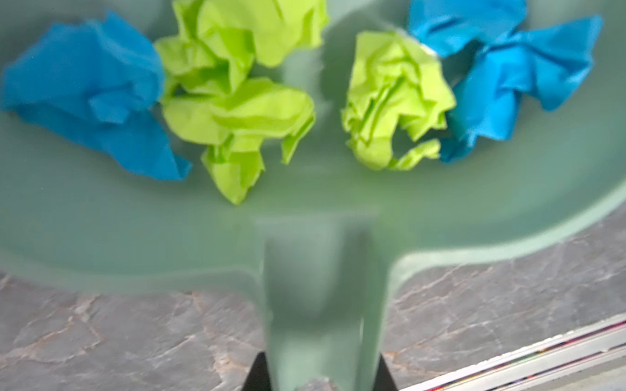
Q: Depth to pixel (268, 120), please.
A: Depth: 7.0 centimetres.
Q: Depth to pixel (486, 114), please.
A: Depth: 7.1 centimetres.
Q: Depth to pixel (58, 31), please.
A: Depth: 6.0 centimetres.
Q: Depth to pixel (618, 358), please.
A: Depth: 20.2 centimetres.
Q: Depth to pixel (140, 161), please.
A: Depth: 7.3 centimetres.
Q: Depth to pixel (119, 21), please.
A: Depth: 6.2 centimetres.
